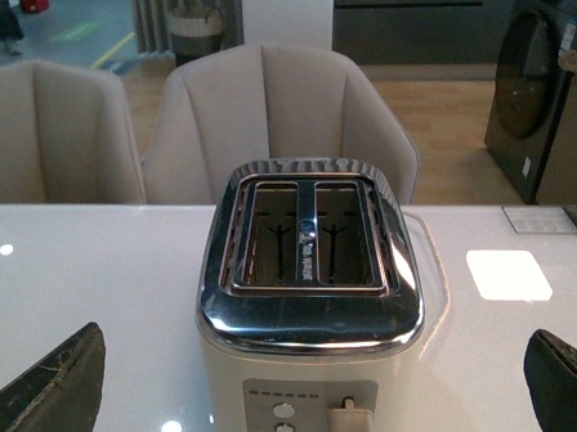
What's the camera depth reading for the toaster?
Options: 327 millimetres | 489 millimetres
327 millimetres
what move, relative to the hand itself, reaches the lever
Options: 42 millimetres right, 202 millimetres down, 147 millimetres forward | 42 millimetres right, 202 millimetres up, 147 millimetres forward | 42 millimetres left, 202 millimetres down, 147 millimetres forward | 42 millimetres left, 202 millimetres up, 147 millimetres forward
42 millimetres right, 202 millimetres down, 147 millimetres forward
